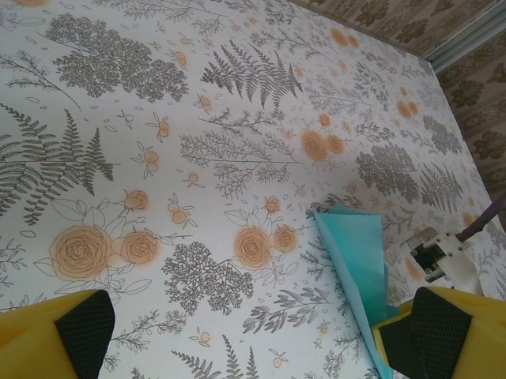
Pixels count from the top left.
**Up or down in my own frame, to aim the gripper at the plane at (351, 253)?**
In the gripper's frame, pointing straight at the plane at (351, 253) requires the gripper to move down.

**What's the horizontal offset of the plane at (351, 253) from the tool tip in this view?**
The off-center distance of the plane at (351, 253) from the gripper centerline is 99mm right.

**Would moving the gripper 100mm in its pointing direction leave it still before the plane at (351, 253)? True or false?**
True

